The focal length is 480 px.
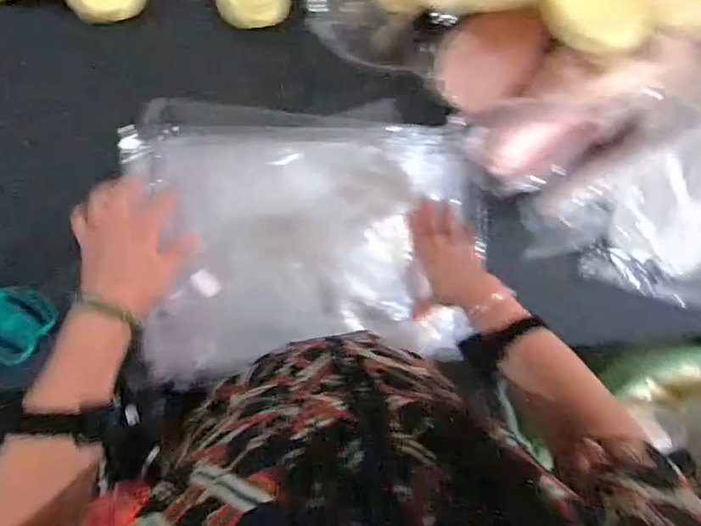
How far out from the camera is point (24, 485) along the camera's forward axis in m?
0.38

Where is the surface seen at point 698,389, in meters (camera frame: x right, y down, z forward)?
(0.726, 0.265, 1.001)

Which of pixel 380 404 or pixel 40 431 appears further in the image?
pixel 40 431

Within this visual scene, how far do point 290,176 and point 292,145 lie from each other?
4.3cm

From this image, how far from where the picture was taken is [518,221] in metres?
0.66

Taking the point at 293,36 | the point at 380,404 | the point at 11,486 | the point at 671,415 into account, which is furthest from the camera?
the point at 671,415

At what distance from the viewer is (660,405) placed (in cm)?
108.4

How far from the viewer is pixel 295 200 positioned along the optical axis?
68.4 centimetres

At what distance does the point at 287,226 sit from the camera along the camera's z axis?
684 millimetres

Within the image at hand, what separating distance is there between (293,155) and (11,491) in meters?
0.48

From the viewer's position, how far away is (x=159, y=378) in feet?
2.01

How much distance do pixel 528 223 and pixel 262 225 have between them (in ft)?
1.20

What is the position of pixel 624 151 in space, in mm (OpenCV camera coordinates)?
(298, -122, 523)

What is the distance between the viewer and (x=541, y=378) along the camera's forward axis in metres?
0.49

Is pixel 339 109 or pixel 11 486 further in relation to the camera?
pixel 339 109

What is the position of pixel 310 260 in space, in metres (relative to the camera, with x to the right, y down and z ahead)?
(-0.058, -0.003, 0.688)

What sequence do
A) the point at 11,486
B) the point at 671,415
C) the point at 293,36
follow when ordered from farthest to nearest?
the point at 671,415 → the point at 293,36 → the point at 11,486

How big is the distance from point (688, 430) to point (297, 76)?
1.09 metres

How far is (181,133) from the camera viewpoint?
2.069ft

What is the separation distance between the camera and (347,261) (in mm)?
683

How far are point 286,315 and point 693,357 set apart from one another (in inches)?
33.68

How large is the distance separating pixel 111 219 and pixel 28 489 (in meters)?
0.24

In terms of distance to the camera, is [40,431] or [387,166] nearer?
[40,431]
